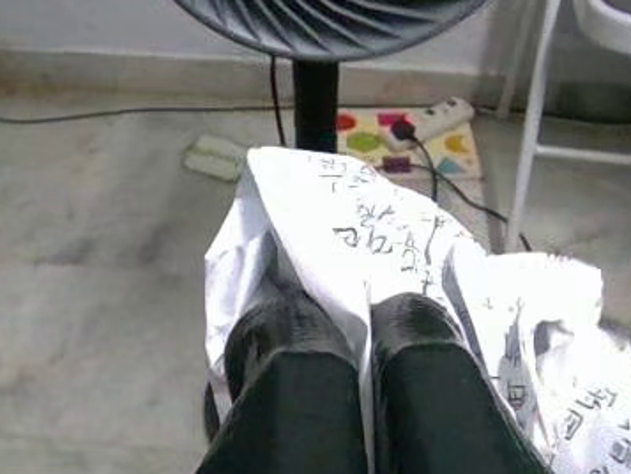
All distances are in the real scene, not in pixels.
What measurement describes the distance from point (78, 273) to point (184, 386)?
0.264 m

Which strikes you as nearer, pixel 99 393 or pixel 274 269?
pixel 274 269

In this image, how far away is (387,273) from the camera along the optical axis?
0.334 ft

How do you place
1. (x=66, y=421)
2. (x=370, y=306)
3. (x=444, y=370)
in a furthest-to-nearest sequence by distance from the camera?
(x=66, y=421) > (x=370, y=306) > (x=444, y=370)

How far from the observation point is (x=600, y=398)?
11.3 centimetres

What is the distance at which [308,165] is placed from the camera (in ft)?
0.345

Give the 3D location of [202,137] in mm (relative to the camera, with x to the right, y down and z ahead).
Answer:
(-199, -173, 1269)

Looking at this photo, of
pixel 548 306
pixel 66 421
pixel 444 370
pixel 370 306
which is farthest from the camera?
pixel 66 421

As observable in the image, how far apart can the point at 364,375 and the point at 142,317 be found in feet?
3.086

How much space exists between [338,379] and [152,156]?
1205 millimetres

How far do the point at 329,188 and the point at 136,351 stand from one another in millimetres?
889

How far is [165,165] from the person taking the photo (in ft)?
3.994

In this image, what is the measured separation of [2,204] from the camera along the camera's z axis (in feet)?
3.769

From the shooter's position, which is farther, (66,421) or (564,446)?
(66,421)

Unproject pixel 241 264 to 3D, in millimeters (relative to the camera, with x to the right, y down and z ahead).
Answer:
(-11, 4, 105)

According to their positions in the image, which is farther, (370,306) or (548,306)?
(548,306)

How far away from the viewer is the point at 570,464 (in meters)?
0.109

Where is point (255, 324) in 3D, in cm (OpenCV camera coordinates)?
(-0.7, 1.1, 8.6)

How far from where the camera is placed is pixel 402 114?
1.310 m

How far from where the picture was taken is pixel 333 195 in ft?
0.345

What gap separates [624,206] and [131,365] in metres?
0.781

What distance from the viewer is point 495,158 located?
1.224m

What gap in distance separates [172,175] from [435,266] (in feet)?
3.688
